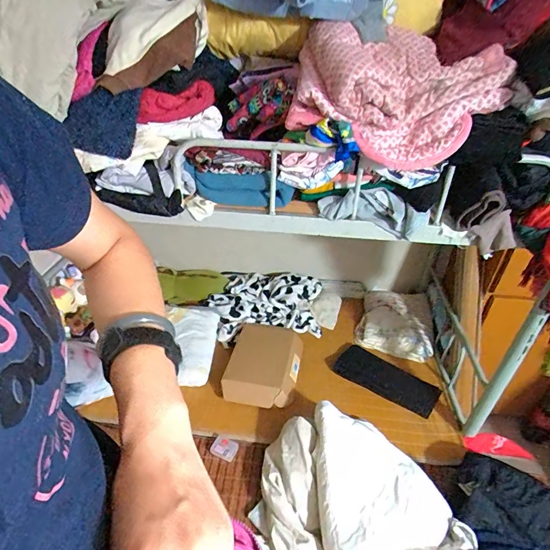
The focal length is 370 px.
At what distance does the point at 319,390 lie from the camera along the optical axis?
1.574m

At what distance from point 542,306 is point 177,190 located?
0.990 metres

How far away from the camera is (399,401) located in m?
1.500

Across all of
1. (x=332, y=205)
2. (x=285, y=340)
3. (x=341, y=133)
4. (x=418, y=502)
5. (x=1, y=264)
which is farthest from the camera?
(x=285, y=340)

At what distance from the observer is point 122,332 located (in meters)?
0.321

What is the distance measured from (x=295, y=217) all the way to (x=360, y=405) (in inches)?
36.81

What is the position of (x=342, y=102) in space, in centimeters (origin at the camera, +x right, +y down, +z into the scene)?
(15.5, -39.6, 83.6)

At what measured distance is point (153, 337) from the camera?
0.334 m

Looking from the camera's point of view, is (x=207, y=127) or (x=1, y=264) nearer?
(x=1, y=264)

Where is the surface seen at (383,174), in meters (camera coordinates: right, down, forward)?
(0.266, -0.246, 0.897)

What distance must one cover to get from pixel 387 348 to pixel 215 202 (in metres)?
1.174

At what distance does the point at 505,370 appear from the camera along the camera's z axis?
3.780 ft

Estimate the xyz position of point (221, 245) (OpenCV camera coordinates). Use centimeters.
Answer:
(-29.7, -16.5, 203.8)

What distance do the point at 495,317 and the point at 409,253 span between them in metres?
0.435

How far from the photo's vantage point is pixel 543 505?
1.069m

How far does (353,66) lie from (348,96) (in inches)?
2.24

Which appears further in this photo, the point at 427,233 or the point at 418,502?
the point at 418,502

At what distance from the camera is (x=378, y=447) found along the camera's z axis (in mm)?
1213

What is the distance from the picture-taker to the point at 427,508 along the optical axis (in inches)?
41.89

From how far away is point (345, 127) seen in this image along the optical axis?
0.825m

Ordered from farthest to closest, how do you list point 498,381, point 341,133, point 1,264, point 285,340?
point 285,340 → point 498,381 → point 341,133 → point 1,264

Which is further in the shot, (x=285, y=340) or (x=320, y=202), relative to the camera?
(x=285, y=340)

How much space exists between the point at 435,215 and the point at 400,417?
88.3cm
